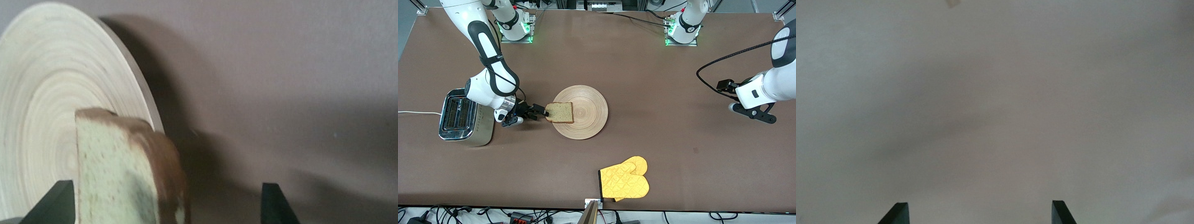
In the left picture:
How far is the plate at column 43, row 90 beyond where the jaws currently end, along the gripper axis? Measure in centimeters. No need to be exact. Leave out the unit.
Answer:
17
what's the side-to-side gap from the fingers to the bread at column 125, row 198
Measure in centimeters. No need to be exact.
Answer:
left 3
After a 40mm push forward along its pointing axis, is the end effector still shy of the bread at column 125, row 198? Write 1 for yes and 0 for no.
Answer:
0
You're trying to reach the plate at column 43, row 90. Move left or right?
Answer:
left
